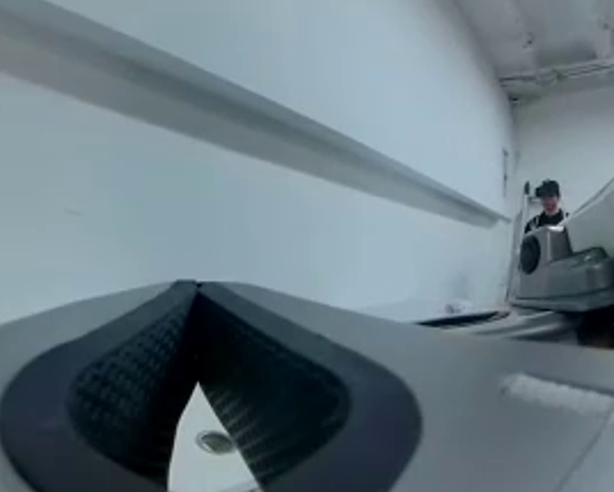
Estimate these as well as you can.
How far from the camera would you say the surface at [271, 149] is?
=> 117.9 cm.
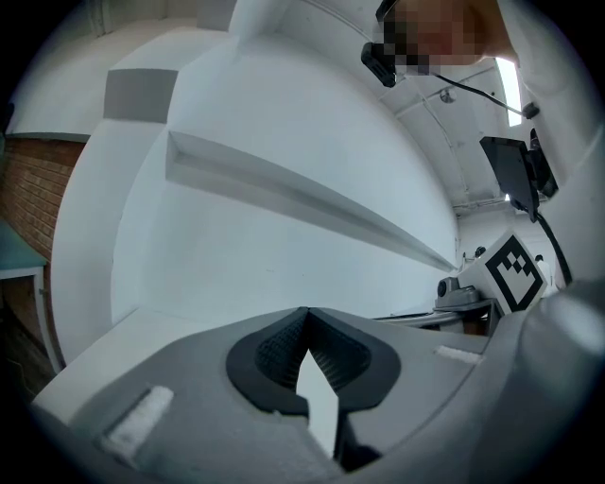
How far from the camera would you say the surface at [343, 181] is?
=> 67.8 cm.
